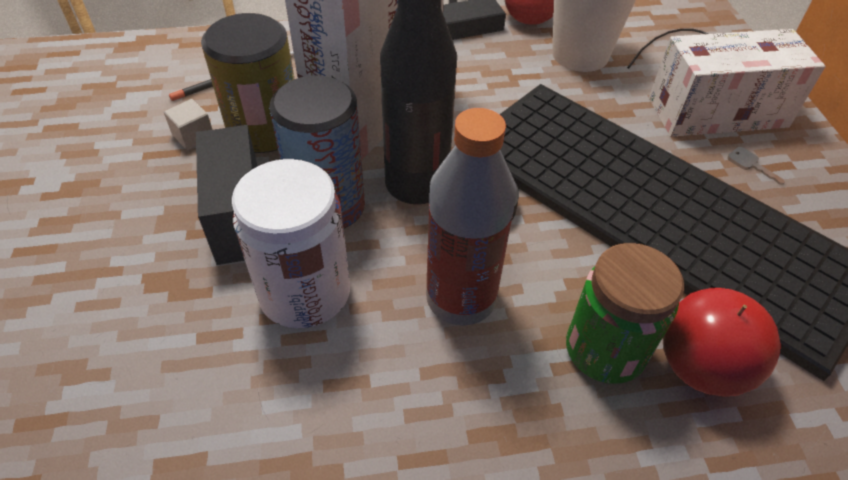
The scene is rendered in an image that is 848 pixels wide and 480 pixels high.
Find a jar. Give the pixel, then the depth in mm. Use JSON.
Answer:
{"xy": [293, 242], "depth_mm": 420}

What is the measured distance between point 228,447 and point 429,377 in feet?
0.485

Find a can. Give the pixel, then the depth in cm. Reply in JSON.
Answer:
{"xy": [323, 135], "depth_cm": 47.4}

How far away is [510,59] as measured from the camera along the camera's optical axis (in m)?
0.730

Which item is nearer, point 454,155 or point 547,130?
point 454,155

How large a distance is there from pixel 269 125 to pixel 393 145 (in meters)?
0.133

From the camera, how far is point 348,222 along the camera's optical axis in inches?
21.99

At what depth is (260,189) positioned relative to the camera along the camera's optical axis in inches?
17.02

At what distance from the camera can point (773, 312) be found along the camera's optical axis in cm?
49.8

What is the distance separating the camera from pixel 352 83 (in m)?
0.546

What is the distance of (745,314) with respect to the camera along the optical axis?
43.3 cm

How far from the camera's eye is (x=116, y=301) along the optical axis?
1.686 ft

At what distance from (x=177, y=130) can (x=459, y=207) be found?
1.111 ft

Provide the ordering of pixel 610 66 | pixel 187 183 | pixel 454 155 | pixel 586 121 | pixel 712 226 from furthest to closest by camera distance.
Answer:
pixel 610 66 → pixel 586 121 → pixel 187 183 → pixel 712 226 → pixel 454 155

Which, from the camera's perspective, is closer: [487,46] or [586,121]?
[586,121]

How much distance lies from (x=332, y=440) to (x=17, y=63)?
22.52 inches

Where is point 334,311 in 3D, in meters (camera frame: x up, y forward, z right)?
(-0.055, 0.497, -0.069)

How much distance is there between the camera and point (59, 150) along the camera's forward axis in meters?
0.622

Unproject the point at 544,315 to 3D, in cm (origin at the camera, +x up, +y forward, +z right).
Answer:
(-6.0, 51.3, 9.6)
